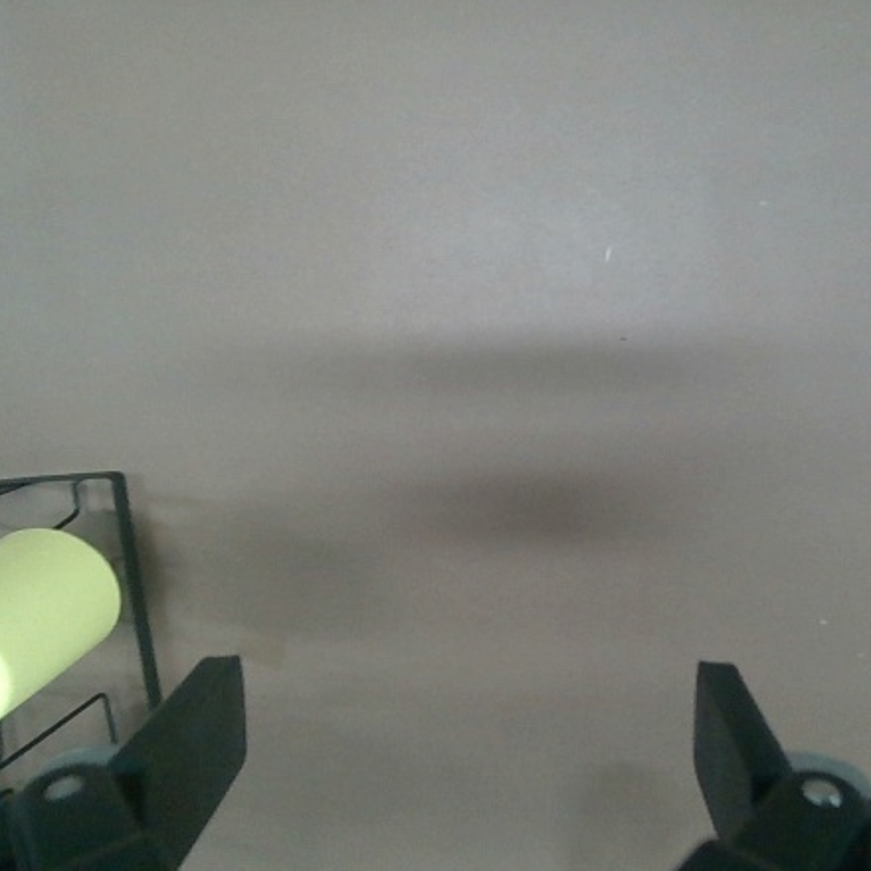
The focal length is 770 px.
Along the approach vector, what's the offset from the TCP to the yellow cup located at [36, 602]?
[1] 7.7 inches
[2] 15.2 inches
1
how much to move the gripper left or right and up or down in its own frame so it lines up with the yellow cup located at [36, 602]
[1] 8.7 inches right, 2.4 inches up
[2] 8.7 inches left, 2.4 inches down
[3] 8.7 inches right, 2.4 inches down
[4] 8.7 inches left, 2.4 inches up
2
